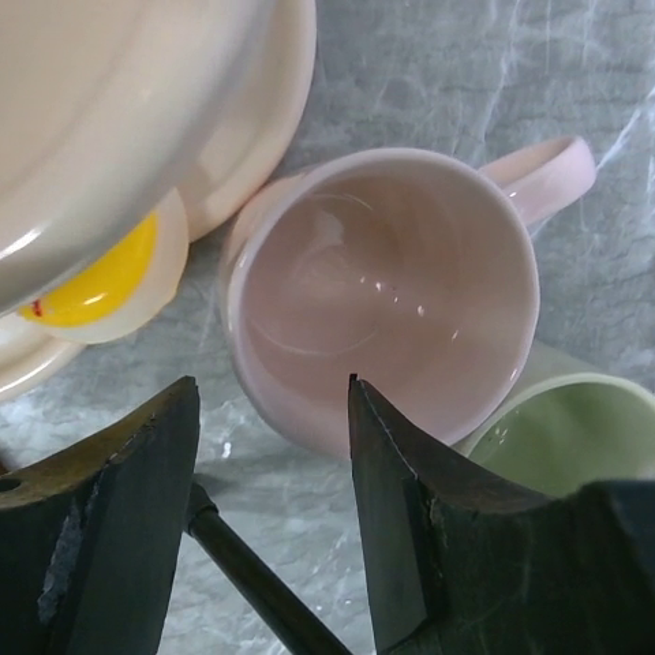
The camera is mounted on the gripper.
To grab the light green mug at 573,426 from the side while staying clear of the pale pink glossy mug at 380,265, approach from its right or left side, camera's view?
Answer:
right
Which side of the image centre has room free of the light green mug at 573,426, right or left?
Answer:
left
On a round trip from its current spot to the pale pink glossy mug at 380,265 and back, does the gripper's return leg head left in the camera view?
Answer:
yes
